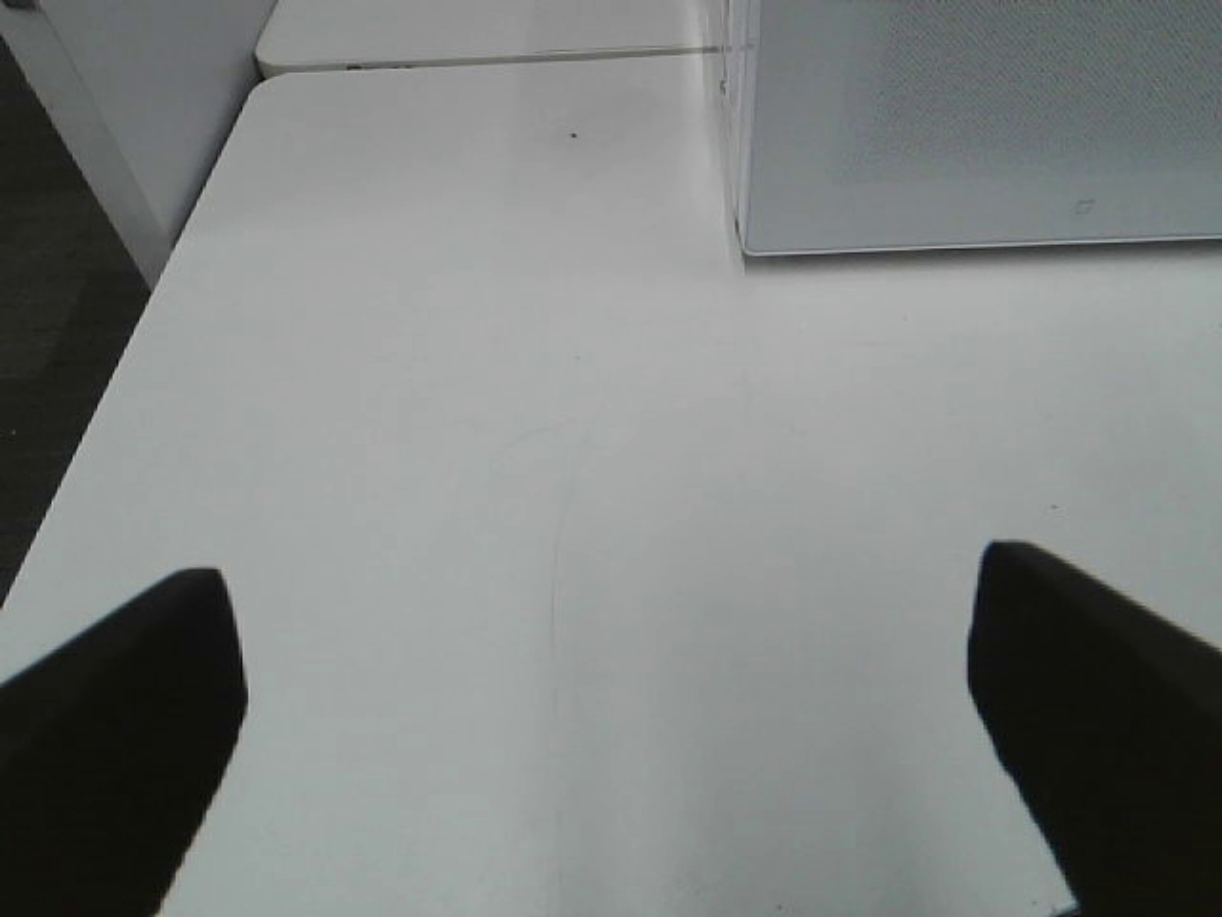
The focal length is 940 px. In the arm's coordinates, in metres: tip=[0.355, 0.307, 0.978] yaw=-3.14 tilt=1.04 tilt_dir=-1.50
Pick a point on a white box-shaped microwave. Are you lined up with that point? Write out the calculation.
White box-shaped microwave: pixel (892, 123)
Spot straight below the gripper: below the image
Gap right in the image ≈ 0.124 m
Gap up in the image ≈ 0.346 m
Image right, in the arm's axes = (cos(yaw), sin(yaw)) = (cos(-3.14), sin(-3.14)) = (-1.000, -0.002)
Image up, in the arm's axes = (-sin(yaw), cos(yaw)) = (0.002, -1.000)
Move = gap right * image right + gap up * image up = 0.124 * (-1.000, -0.002) + 0.346 * (0.002, -1.000) = (-0.123, -0.346) m
Goal = tip + move = (0.355, 0.307) + (-0.123, -0.346) = (0.232, -0.039) m
Distance to move = sqrt((-0.123)^2 + (-0.346)^2) = 0.367 m
Lined up (within 0.02 m)? 0.367 >= 0.02, so no
